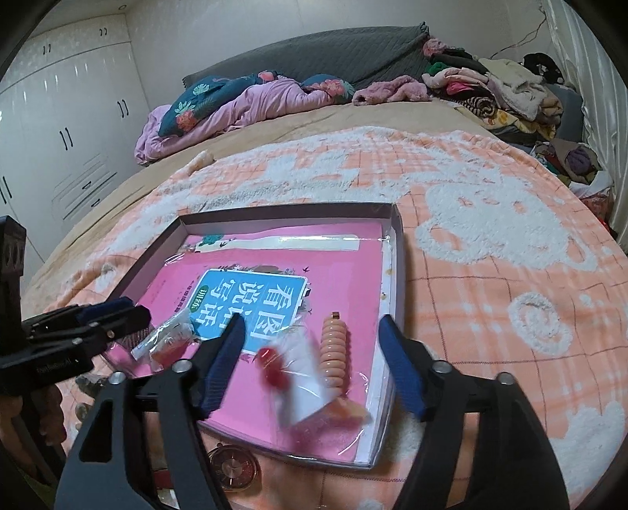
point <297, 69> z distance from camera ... 1451mm.
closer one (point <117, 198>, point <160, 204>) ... Point <160, 204>.
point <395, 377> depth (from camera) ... 88mm.
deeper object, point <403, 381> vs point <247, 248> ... Point <247, 248>.
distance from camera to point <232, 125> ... 1242mm.
